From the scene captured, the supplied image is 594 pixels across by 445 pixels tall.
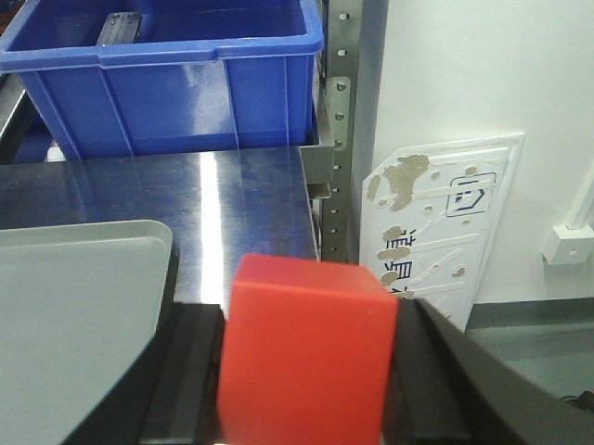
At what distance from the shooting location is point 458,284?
3.701 ft

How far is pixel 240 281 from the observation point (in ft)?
0.282

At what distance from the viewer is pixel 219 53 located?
19.14 inches

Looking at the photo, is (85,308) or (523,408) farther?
(85,308)

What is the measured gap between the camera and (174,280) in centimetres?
41.5

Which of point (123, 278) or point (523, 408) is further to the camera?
point (123, 278)

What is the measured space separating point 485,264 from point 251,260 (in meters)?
1.103

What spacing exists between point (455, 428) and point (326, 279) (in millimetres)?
35

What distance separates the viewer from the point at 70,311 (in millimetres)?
400

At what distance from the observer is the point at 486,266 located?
3.715 feet

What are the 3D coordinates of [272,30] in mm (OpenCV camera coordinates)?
(-43, -301, 781)

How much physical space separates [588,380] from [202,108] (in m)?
1.292

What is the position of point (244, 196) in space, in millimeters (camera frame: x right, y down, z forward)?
(-60, -12, 511)

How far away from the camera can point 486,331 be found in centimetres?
133.7

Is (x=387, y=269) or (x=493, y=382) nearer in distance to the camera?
(x=493, y=382)

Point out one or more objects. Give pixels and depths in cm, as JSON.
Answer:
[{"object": "tray", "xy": [75, 307], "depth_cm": 40.2}]

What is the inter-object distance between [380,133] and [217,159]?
0.379 m

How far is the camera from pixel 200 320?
0.099 meters
